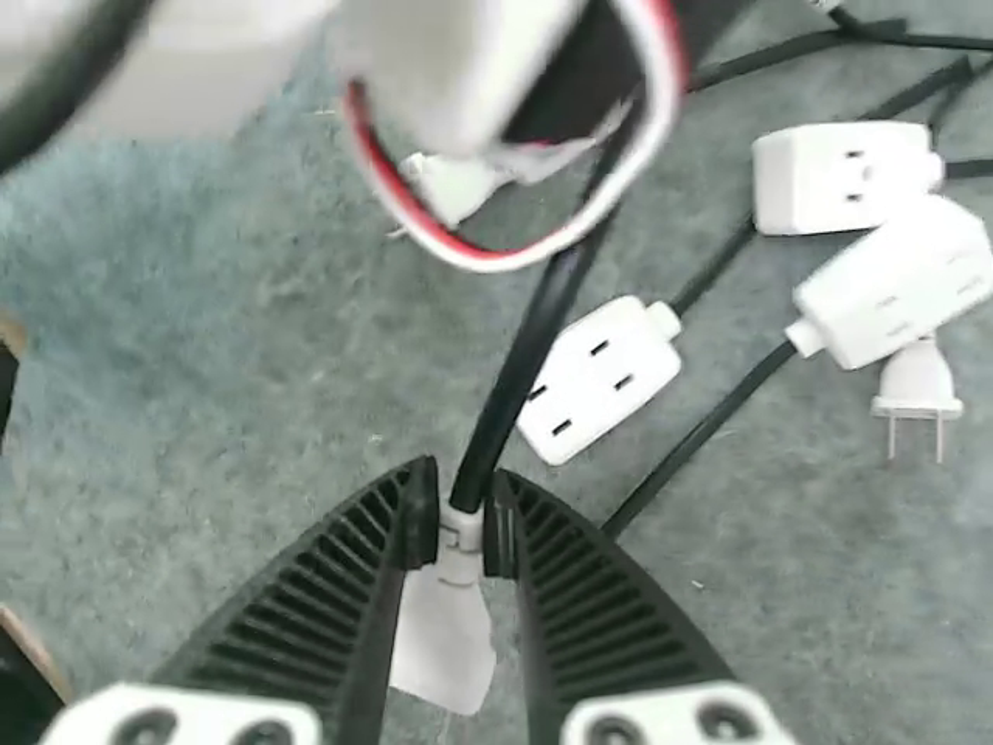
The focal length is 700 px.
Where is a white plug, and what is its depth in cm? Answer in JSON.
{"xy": [615, 357], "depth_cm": 20.3}
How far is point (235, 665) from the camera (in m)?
0.083
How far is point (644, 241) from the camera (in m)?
0.223
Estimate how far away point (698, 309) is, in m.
0.225
